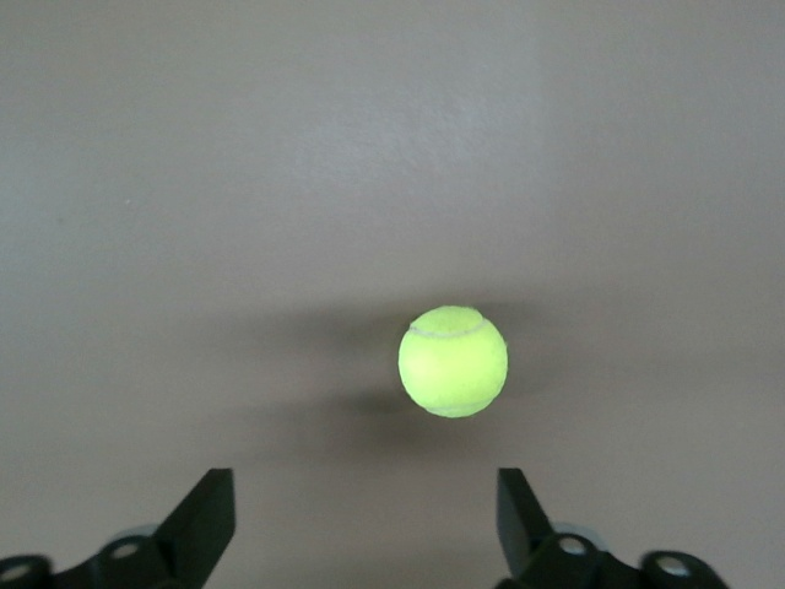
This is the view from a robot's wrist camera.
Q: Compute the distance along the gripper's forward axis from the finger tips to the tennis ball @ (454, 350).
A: 104mm
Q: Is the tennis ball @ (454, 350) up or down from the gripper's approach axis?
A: Up
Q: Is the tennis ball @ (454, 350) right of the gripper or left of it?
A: Right
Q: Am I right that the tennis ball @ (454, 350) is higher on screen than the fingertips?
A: Yes
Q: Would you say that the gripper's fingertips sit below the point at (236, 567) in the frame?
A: No
